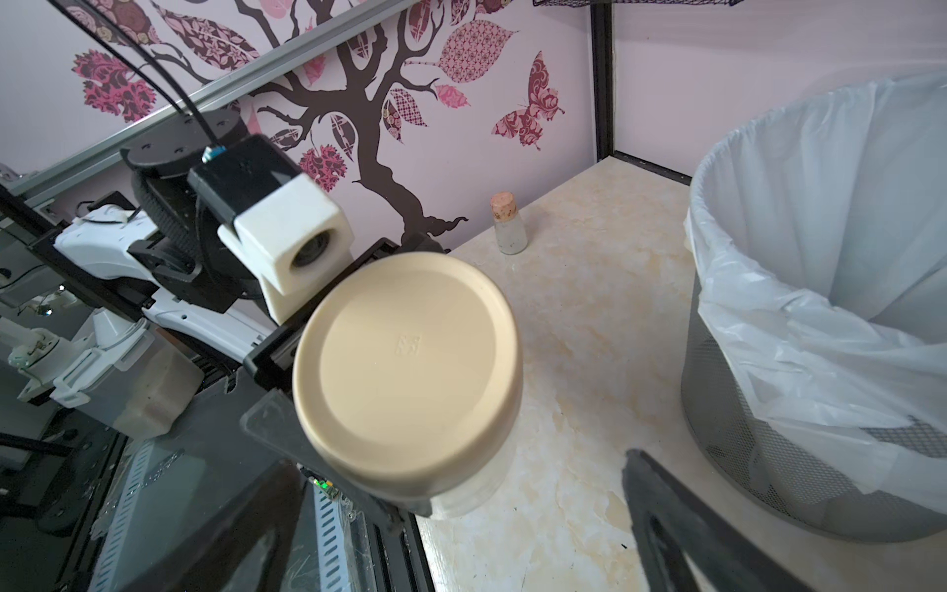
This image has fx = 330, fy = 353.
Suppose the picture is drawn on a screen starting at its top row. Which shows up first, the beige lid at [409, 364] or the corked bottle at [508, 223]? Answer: the corked bottle
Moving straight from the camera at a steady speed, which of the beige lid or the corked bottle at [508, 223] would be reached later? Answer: the corked bottle
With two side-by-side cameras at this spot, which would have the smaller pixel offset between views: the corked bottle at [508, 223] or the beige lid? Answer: the corked bottle
